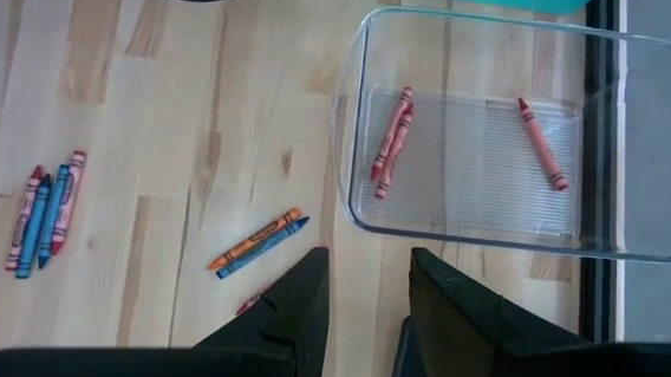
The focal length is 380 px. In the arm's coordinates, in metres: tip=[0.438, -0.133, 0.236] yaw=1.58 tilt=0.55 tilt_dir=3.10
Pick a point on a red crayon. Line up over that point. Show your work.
Red crayon: pixel (546, 157)
Spot straight below the gripper: (343, 275)
Error right in the image: about 0.187 m
Error up in the image: about 0.106 m
Image right, in the arm's axes = (cos(yaw), sin(yaw)) = (cos(1.58), sin(1.58)) = (-0.009, 1.000)
Image up, in the arm's axes = (-sin(yaw), cos(yaw)) = (-1.000, -0.009)
Move = error right * image right + error up * image up = 0.187 * (-0.009, 1.000) + 0.106 * (-1.000, -0.009) = (-0.108, 0.186) m
New position = tip + move = (0.438, -0.133) + (-0.108, 0.186) = (0.330, 0.053) m
Length of the move = sqrt((-0.108)^2 + 0.186^2) = 0.215 m
Lined up before moving (within 0.02 m)? 0.215 >= 0.02, so no
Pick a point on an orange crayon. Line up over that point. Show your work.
Orange crayon: pixel (288, 218)
Spot straight below the gripper: (343, 275)
Error right in the image: about -0.049 m
Error up in the image: about 0.048 m
Image right, in the arm's axes = (cos(yaw), sin(yaw)) = (cos(1.58), sin(1.58)) = (-0.009, 1.000)
Image up, in the arm's axes = (-sin(yaw), cos(yaw)) = (-1.000, -0.009)
Move = error right * image right + error up * image up = -0.049 * (-0.009, 1.000) + 0.048 * (-1.000, -0.009) = (-0.048, -0.049) m
New position = tip + move = (0.438, -0.133) + (-0.048, -0.049) = (0.390, -0.182) m
Length of the move = sqrt((-0.048)^2 + (-0.049)^2) = 0.069 m
Lined up before moving (within 0.02 m)? 0.069 >= 0.02, so no
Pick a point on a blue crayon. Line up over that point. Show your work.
Blue crayon: pixel (44, 188)
Spot straight below the gripper: (343, 275)
Error right in the image: about -0.260 m
Error up in the image: about 0.072 m
Image right, in the arm's axes = (cos(yaw), sin(yaw)) = (cos(1.58), sin(1.58)) = (-0.009, 1.000)
Image up, in the arm's axes = (-sin(yaw), cos(yaw)) = (-1.000, -0.009)
Move = error right * image right + error up * image up = -0.260 * (-0.009, 1.000) + 0.072 * (-1.000, -0.009) = (-0.070, -0.261) m
New position = tip + move = (0.438, -0.133) + (-0.070, -0.261) = (0.368, -0.394) m
Length of the move = sqrt((-0.070)^2 + (-0.261)^2) = 0.270 m
Lined up before moving (within 0.02 m)? 0.270 >= 0.02, so no
